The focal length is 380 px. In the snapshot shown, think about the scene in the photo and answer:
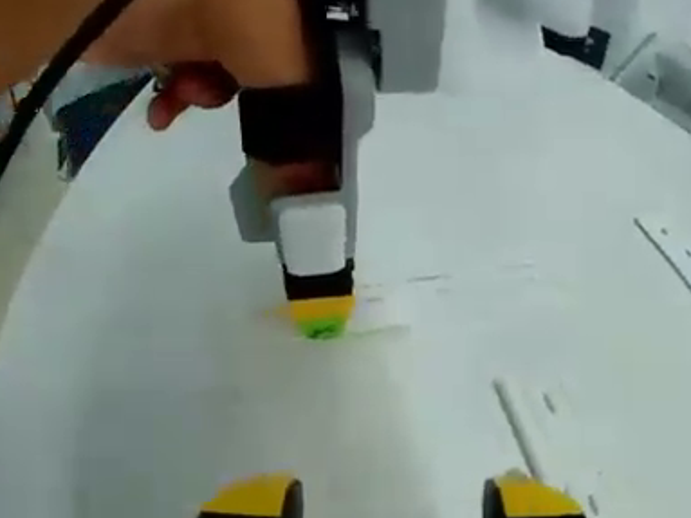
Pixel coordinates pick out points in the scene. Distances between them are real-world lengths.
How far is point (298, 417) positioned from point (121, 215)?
0.244 metres

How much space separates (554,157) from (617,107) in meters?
0.469

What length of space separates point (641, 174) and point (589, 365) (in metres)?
0.360

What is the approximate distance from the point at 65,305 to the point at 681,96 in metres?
2.770

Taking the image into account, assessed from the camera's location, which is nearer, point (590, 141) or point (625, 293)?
point (625, 293)

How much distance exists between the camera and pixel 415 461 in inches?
6.03

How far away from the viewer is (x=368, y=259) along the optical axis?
24.9cm

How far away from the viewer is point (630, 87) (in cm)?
184.9

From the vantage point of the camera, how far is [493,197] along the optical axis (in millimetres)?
307

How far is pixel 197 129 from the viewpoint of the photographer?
1.359 ft

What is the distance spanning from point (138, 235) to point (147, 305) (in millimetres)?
80

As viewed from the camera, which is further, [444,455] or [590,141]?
[590,141]

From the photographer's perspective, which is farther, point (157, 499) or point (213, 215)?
point (213, 215)

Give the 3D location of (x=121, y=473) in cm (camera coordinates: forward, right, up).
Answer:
(14.3, -11.6, -10.1)

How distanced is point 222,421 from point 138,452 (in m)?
0.050

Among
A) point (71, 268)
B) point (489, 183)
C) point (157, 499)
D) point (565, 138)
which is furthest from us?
point (565, 138)

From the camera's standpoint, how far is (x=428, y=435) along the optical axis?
6.38 inches

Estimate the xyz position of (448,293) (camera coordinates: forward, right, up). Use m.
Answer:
(0.228, 0.063, -0.021)

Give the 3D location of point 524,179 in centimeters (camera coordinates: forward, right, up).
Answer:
(33.4, 17.0, 8.0)

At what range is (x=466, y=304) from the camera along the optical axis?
0.221 metres

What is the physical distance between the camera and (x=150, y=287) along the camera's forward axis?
0.232m

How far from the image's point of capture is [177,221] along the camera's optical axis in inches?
11.14

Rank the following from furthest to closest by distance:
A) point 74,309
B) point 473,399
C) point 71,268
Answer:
point 71,268
point 74,309
point 473,399
